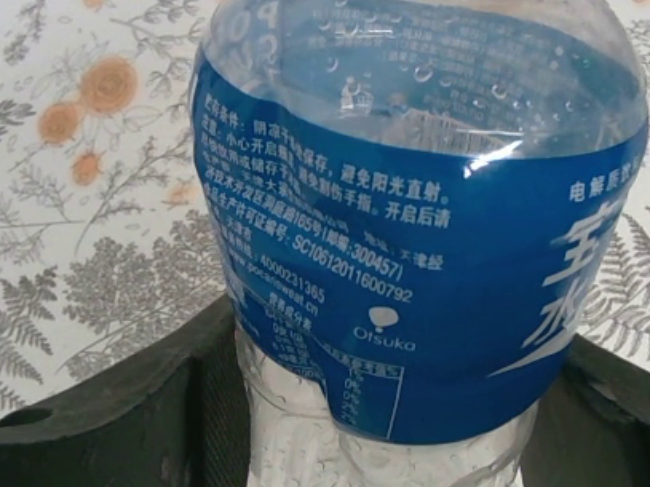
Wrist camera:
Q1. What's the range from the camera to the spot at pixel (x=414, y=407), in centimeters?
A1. Maybe 8.3 centimeters.

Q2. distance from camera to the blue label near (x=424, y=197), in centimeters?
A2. Close to 6.4 centimeters.

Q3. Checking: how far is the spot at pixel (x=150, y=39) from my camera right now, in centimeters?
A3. 41.3 centimeters.

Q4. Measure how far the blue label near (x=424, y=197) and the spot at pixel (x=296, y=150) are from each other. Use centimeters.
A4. 1.5 centimeters or so.

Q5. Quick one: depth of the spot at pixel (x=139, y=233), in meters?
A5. Somewhere near 0.395 meters.

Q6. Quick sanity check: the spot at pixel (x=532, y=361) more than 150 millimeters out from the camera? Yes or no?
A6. no

